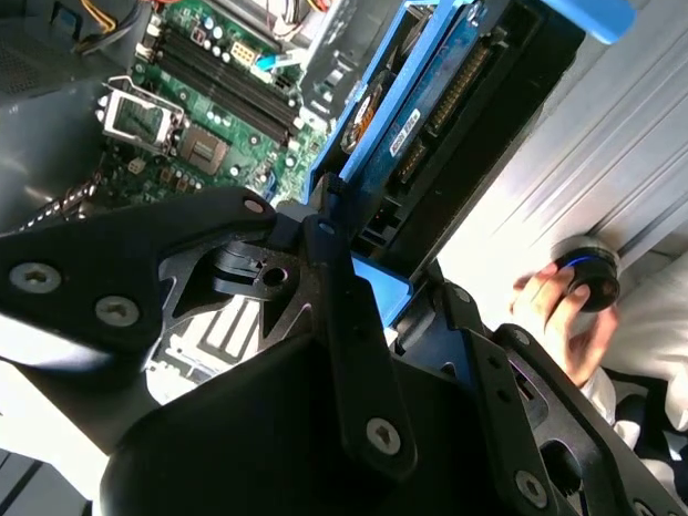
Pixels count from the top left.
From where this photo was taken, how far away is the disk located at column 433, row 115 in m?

0.120

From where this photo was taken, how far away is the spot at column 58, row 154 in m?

0.378

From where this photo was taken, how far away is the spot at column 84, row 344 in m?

0.061

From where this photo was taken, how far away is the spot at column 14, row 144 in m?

0.317

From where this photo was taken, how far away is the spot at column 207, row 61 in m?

0.381

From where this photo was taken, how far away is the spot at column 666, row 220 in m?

0.422

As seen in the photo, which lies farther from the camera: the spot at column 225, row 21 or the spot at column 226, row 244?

spot at column 225, row 21

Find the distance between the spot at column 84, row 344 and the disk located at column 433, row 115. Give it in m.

0.100

